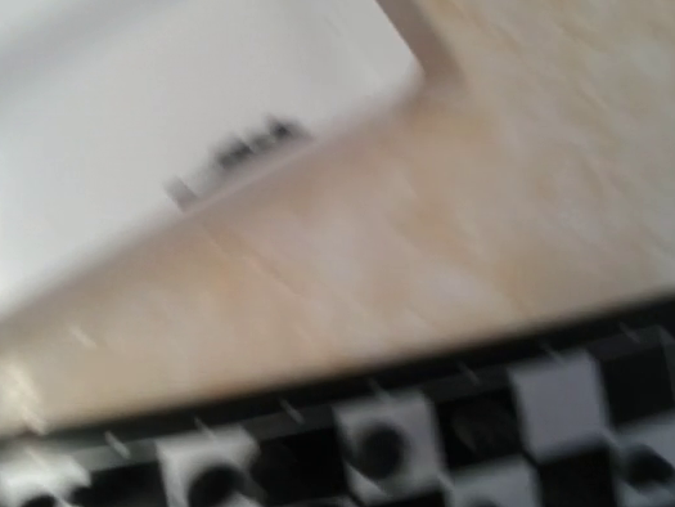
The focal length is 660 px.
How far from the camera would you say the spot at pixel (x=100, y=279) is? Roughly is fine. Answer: 25 cm
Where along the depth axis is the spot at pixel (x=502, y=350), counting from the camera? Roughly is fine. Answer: 23 cm
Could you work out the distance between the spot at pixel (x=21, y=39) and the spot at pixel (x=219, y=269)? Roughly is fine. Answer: 14 cm
